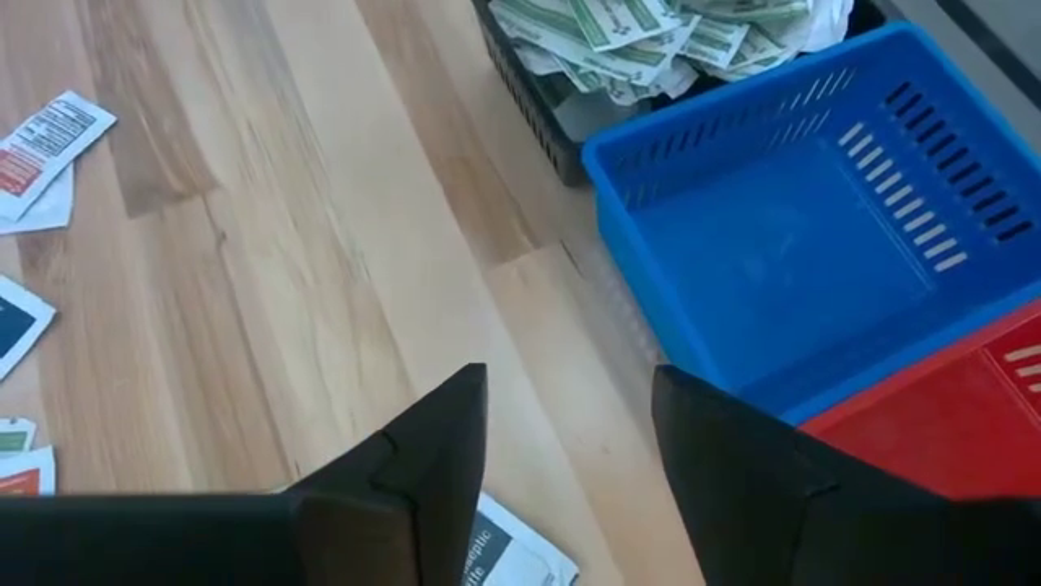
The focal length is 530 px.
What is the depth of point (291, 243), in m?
0.23
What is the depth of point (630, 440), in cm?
20.7
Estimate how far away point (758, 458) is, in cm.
6.8
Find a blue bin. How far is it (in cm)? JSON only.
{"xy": [818, 197], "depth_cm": 24.4}
